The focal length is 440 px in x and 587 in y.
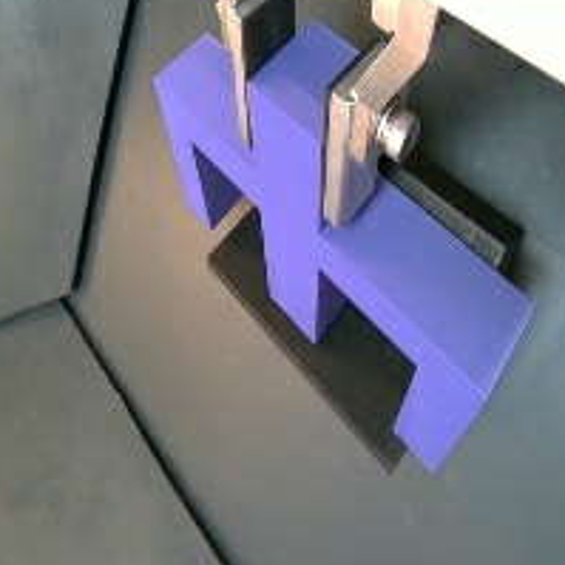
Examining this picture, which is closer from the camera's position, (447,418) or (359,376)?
(447,418)

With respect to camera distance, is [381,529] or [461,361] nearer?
[461,361]

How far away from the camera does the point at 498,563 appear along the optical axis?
7.85 inches

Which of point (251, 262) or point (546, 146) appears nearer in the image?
point (546, 146)

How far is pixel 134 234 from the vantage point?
325 millimetres

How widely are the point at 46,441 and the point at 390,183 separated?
31.1 centimetres

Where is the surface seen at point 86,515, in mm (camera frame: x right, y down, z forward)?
(-139, 124, 318)

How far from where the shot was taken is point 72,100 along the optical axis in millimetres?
311

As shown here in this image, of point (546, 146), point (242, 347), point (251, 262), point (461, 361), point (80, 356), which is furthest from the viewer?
point (80, 356)

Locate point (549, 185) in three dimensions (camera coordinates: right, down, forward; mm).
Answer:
(104, -28, 171)

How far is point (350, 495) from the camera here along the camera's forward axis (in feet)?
0.790

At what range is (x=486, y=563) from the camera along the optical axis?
20.3cm

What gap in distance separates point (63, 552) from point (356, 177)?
0.299 meters

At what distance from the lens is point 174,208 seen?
0.297 metres

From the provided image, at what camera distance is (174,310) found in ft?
1.013

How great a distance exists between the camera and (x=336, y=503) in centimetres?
24.7

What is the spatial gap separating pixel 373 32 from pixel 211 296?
154 millimetres

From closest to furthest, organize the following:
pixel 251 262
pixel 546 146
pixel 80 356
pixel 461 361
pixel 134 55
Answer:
pixel 461 361 < pixel 546 146 < pixel 251 262 < pixel 134 55 < pixel 80 356

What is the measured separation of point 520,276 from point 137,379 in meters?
0.270

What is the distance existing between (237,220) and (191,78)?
3.57 inches

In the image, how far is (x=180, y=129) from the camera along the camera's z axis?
0.634 ft

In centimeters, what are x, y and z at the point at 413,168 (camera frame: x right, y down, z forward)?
(4.8, -3.2, 16.3)

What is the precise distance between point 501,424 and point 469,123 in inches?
3.84
